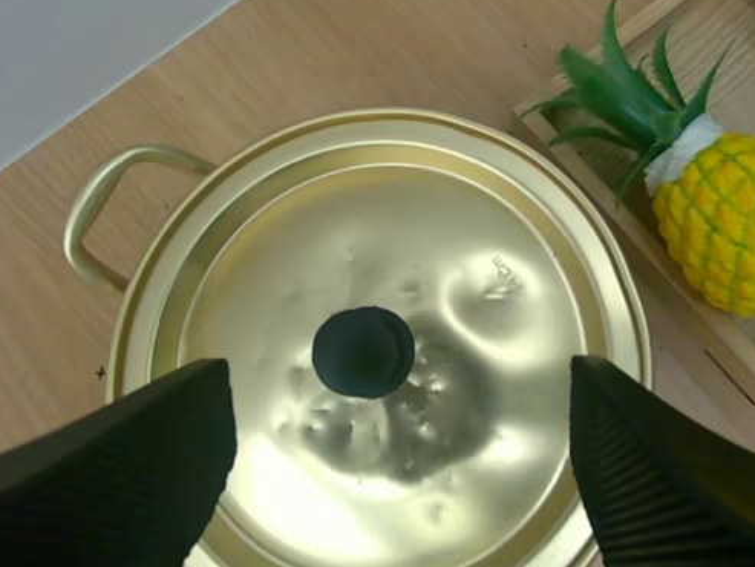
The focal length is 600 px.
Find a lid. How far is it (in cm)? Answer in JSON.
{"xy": [417, 481], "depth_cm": 17.8}
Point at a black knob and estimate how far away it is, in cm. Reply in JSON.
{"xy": [363, 344], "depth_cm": 16.1}
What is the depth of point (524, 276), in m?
0.195
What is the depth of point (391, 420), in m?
0.181
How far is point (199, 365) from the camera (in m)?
0.110
